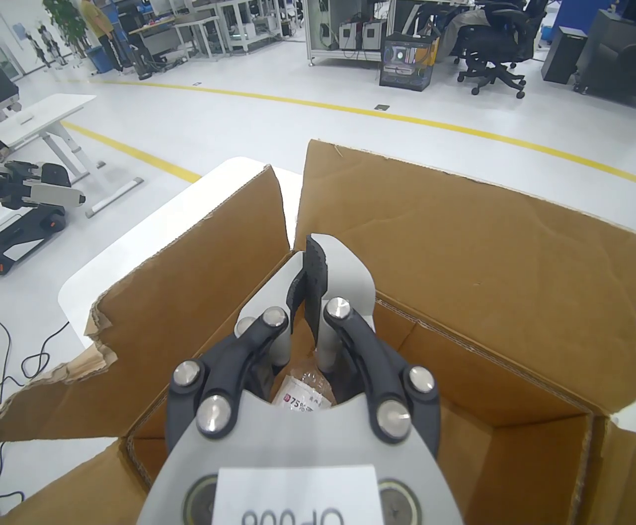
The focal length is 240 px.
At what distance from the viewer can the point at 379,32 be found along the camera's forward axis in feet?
7.32

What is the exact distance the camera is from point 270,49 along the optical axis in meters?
3.10

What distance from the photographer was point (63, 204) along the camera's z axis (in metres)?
0.25

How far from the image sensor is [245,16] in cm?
293.6

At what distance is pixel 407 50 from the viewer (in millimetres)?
1807

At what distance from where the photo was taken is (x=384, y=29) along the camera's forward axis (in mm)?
2195

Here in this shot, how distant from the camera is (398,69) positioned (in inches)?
74.12
